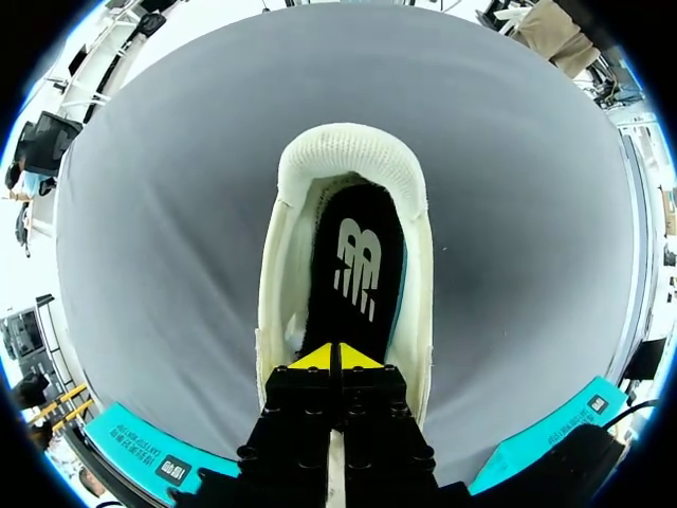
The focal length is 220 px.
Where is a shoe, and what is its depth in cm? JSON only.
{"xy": [346, 270], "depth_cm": 12.6}
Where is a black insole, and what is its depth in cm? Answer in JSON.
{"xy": [358, 251], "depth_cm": 12.3}
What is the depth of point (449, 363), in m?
0.176
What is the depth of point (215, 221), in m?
0.175
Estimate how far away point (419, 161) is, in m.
0.162
